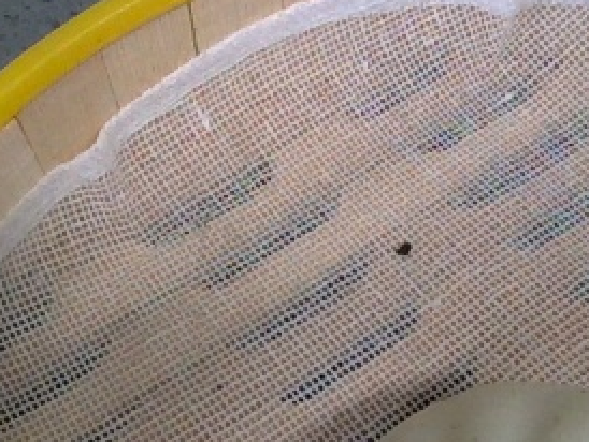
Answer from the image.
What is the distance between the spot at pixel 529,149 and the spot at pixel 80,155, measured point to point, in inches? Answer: About 3.3 in.
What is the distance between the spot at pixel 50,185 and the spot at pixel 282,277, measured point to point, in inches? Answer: About 1.7 in.
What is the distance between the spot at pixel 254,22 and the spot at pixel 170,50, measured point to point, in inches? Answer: About 0.6 in.
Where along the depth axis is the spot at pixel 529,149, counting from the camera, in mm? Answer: About 168 mm.
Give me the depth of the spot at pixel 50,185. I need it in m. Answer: About 0.149 m.
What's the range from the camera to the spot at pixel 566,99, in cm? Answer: About 17.1 cm.
